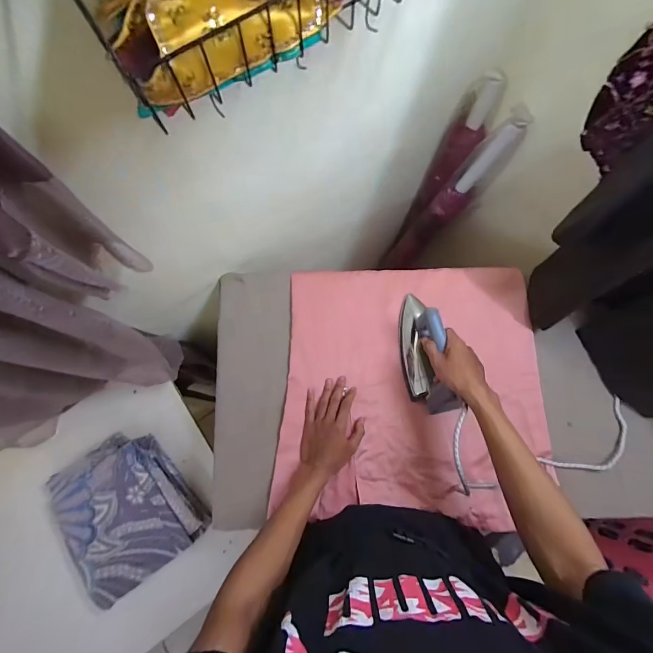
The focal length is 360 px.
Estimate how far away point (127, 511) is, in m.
0.654
